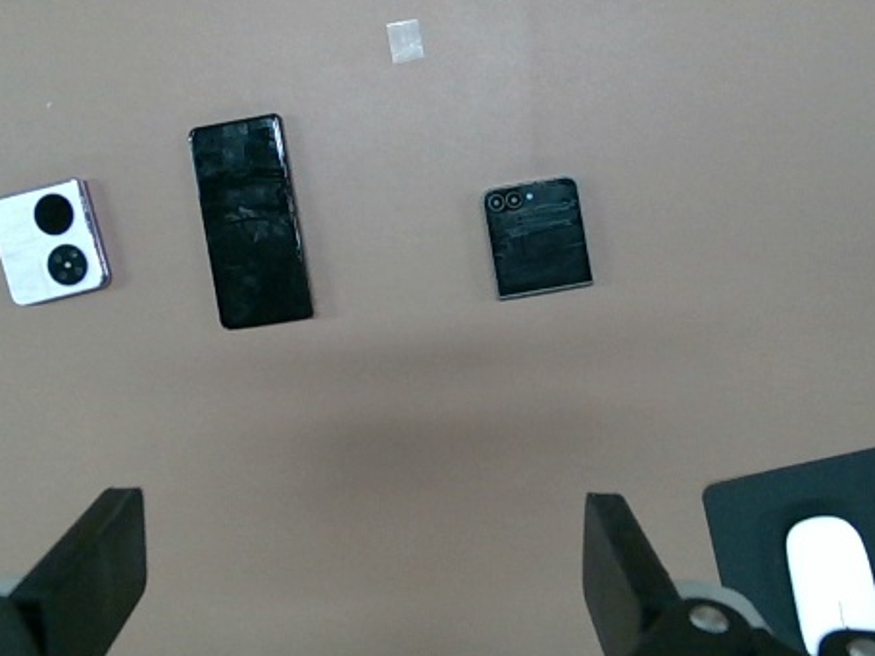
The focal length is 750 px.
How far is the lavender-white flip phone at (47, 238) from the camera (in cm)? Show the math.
Real size ≈ 8.5 cm
Endpoints: (34, 190), (64, 298)
Size in pixels = √((64 - 34)² + (298 - 190)²) = 112 px
Depth = focal length · real size / size in pixels = 750 · 8.5 / 112 = 56.9 cm
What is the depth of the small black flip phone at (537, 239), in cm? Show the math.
Real size ≈ 8.2 cm
Endpoints: (529, 184), (546, 292)
Size in pixels = √((546 - 529)² + (292 - 184)²) = 109 px
Depth = focal length · real size / size in pixels = 750 · 8.2 / 109 = 56.4 cm
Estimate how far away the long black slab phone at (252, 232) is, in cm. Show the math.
Real size ≈ 15.5 cm
Endpoints: (233, 122), (268, 323)
Size in pixels = √((268 - 233)² + (323 - 122)²) = 204 px
Depth = focal length · real size / size in pixels = 750 · 15.5 / 204 = 57.0 cm
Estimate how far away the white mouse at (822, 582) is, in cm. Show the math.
Real size ≈ 5.9 cm
Endpoints: (793, 589), (872, 572)
Size in pixels = √((872 - 793)² + (589 - 572)²) = 81 px
Depth = focal length · real size / size in pixels = 750 · 5.9 / 81 = 54.6 cm
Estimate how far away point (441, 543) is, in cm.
58.3
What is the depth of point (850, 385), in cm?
56.1
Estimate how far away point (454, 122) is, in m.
0.562
